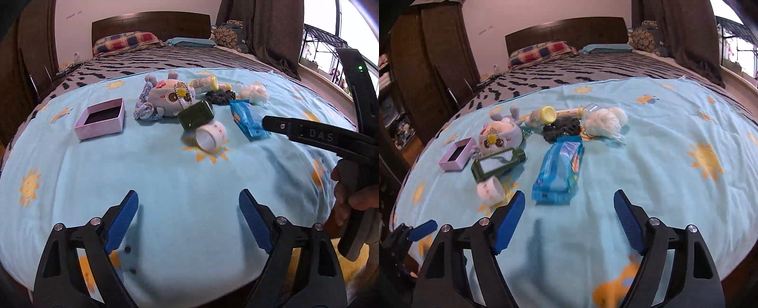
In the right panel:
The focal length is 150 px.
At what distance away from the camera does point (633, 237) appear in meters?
0.071

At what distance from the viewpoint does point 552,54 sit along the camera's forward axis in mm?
1124

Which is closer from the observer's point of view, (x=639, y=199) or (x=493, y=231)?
(x=493, y=231)

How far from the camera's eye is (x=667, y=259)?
0.078m

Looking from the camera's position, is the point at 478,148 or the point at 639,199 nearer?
the point at 639,199

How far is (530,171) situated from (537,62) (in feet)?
4.377

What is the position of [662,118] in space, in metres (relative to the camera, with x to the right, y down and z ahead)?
(0.169, -0.066, 0.215)

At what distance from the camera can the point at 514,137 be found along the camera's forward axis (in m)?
0.220

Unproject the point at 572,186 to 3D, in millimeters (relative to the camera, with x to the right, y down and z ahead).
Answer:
(5, 33, 154)

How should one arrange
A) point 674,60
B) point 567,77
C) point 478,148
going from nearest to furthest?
point 478,148
point 567,77
point 674,60

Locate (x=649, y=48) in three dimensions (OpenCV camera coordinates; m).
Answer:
(0.849, -1.119, 1.036)

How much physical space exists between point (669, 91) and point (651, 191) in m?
0.355

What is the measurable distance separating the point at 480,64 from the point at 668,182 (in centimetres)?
224.8

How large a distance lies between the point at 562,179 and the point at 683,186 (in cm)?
13.4

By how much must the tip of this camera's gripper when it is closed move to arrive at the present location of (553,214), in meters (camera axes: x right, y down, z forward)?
(-0.015, 0.023, 0.010)

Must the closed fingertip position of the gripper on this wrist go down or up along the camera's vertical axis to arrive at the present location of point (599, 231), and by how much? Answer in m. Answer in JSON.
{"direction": "down", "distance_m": 0.031}

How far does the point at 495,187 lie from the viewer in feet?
0.492

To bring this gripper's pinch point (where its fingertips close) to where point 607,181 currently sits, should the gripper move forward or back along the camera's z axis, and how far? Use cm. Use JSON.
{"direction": "forward", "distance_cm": 2.5}

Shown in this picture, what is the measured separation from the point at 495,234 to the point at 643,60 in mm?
1138

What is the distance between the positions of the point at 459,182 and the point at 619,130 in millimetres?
273

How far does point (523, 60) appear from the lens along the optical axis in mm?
1134

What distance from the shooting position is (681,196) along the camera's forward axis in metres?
0.111

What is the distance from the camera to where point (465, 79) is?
1235 mm

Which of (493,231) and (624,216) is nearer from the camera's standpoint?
(493,231)

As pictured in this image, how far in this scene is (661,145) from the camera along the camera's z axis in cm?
16.8

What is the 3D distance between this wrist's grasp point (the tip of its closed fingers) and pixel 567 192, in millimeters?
18

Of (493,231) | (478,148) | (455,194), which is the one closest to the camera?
(493,231)
